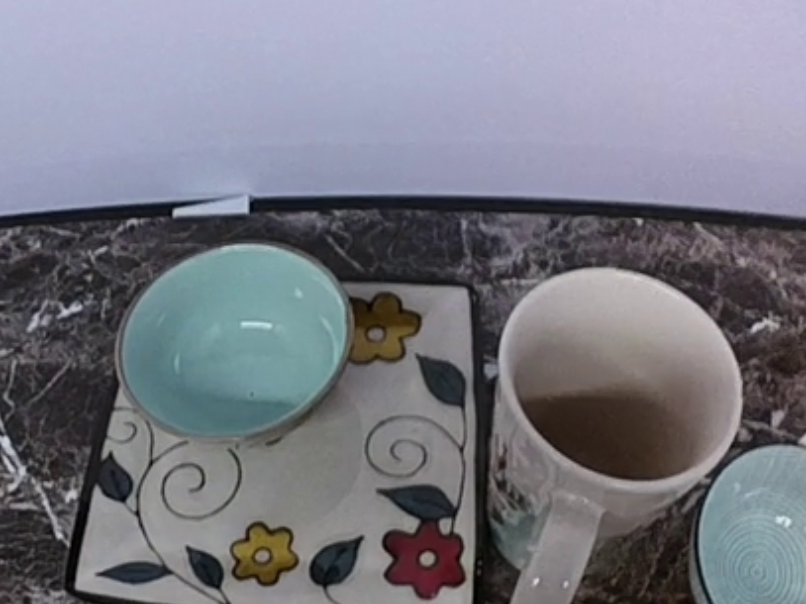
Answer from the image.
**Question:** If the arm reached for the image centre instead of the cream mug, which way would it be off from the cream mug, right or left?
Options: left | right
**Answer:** left

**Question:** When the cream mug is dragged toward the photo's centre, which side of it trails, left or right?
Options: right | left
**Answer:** right

